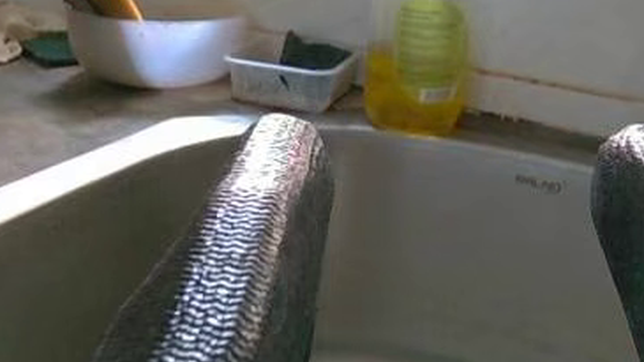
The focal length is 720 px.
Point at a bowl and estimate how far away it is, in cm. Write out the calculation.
Location: (140, 53)
Opposite edges: (73, 47), (226, 53)
Apparent span = sqrt((226 - 73)^2 + (53 - 47)^2) = 153 px
Physical span ≈ 10.7 cm
Depth = focal length * physical span / apparent span = 720 * 10.7 / 153 = 50.4 cm
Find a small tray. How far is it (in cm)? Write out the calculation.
Location: (262, 80)
Opposite edges: (226, 60), (348, 87)
Apparent span = sqrt((348 - 226)^2 + (87 - 60)^2) = 125 px
Physical span ≈ 8.6 cm
Depth = focal length * physical span / apparent span = 720 * 8.6 / 125 = 49.5 cm
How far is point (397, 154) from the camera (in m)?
0.476
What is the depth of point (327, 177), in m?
0.100
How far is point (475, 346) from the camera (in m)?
0.492
